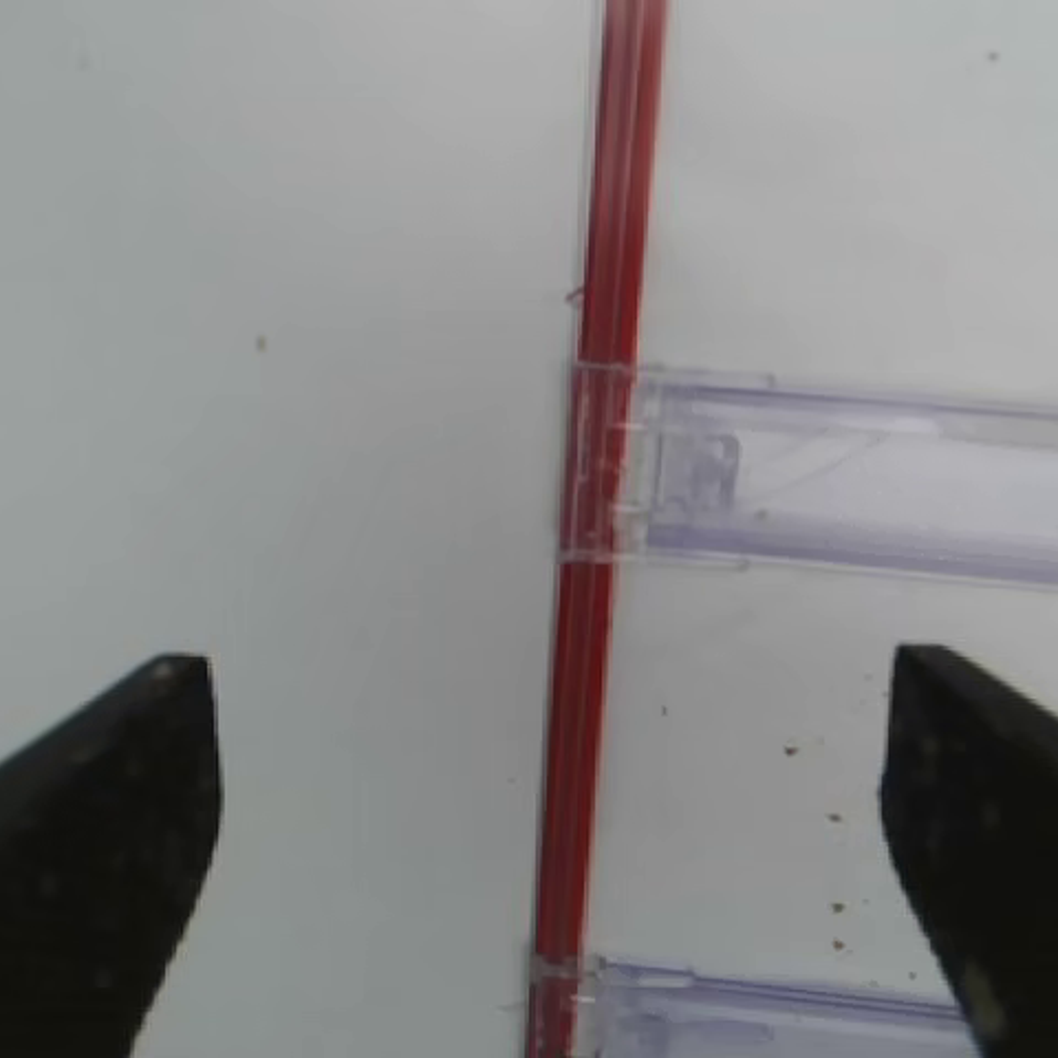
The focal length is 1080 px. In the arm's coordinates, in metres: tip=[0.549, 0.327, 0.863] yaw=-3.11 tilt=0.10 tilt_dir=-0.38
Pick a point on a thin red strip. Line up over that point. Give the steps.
Thin red strip: at (633, 38)
Where the gripper would land: (589, 466)
Error right in the picture ≈ 0.006 m
Error up in the picture ≈ 0.076 m
Picture right, in the arm's axes = (cos(yaw), sin(yaw)) = (cos(-3.11), sin(-3.11)) = (-1.000, -0.032)
Picture up, in the arm's axes = (-sin(yaw), cos(yaw)) = (0.032, -1.000)
Move = error right × picture right + error up × picture up = 0.006 × (-1.000, -0.032) + 0.076 × (0.032, -1.000) = (-0.004, -0.076) m
Target = tip + move = (0.549, 0.327) + (-0.004, -0.076) = (0.545, 0.251) m
Length of the move = √((-0.004)² + (-0.076)²) = 0.076 m
Lined up to begin with (within 0.02 m)? 0.076 ≥ 0.02, so no
